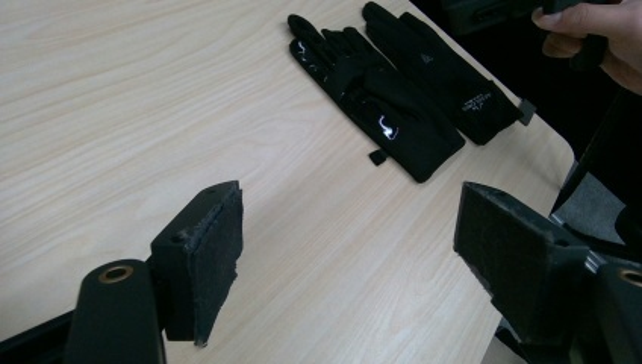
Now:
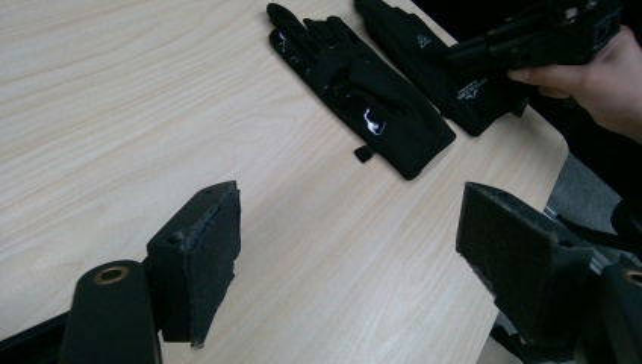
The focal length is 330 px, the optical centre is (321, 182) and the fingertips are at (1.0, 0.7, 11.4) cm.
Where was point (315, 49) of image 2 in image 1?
[333, 58]
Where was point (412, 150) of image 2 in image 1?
[423, 155]
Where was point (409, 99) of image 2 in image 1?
[421, 107]
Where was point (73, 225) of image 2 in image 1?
[114, 216]
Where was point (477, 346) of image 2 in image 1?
[485, 340]
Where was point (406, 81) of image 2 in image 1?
[418, 90]
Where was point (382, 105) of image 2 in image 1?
[395, 111]
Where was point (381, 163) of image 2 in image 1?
[393, 167]
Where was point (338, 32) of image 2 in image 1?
[354, 42]
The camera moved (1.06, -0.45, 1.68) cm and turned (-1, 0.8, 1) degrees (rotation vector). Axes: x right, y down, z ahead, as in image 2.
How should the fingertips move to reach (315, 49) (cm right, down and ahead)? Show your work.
In image 1: (333, 58)
Lens distortion: small
With the camera's turn undone = (333, 58) rotated by (1, -0.8, -1) degrees = (326, 51)
Disparity in x = 326 - 315 = 11 px
Pixels from centre = 326 - 321 = 5 px
Depth = (focal length × move right - pixels from centre × move ahead) / disparity = (330 × 1.06 - 5 × 1.68) / 11 = (349.8 - 8.4) / 11 = 341.4 / 11 = 31.0 cm
Right of the camera = (x - centre x) × depth / focal length = (315 - 321) × 31.0 / 330 = -0.6 cm
Down from the camera = (y - centre y) × depth / focal length = (49 - 182) × 31.0 / 330 = -12.5 cm
From the fingertips = (right, down, depth) - fingertips = (-0.6, -12.5, 31.0) - (1.0, 0.7, 11.4) = (-1.6, -13.2, 19.6) cm
If I closed now, would that point be between the fingertips? no
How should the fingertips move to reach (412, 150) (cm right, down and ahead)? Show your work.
In image 1: (423, 155)
Lens distortion: small
With the camera's turn undone = (423, 155) rotated by (1, -0.8, -1) degrees = (418, 148)
Disparity in x = 418 - 412 = 6 px, too small to triangulate
Depth by eye ≈ 29.1 cm
Right of the camera = (x - centre x) × depth / focal length = (412 - 321) × 29.1 / 330 = 8.0 cm
Down from the camera = (y - centre y) × depth / focal length = (150 - 182) × 29.1 / 330 = -2.8 cm
From the fingertips = (right, down, depth) - fingertips = (8.0, -2.8, 29.1) - (1.0, 0.7, 11.4) = (7.0, -3.5, 17.7) cm
If I closed now, would that point be between the fingertips? no
